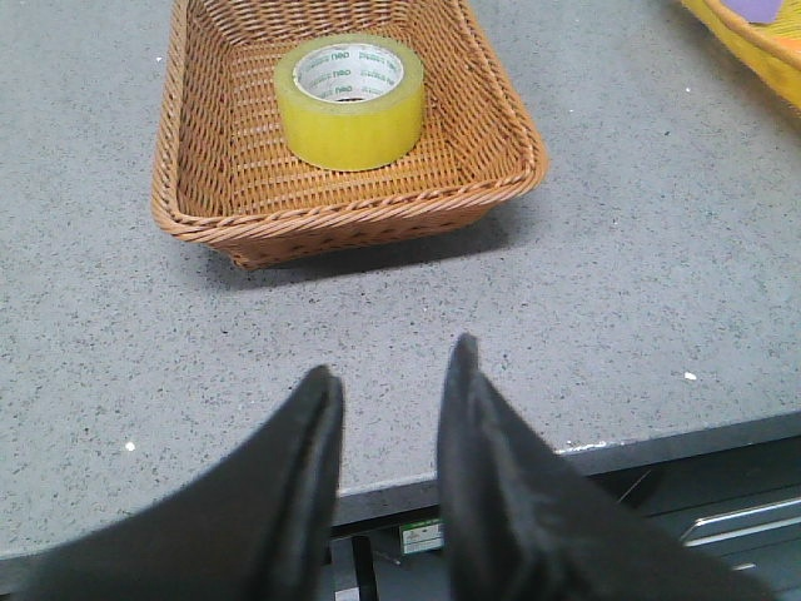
Suppose two grippers wait at opposite side edges of the image. Which one, right or left, has the shorter reach to the yellow basket at (755, 44)?
Answer:
right
If this photo were rotated 180 degrees, would the yellow basket at (755, 44) end up left of centre?
Answer:
yes
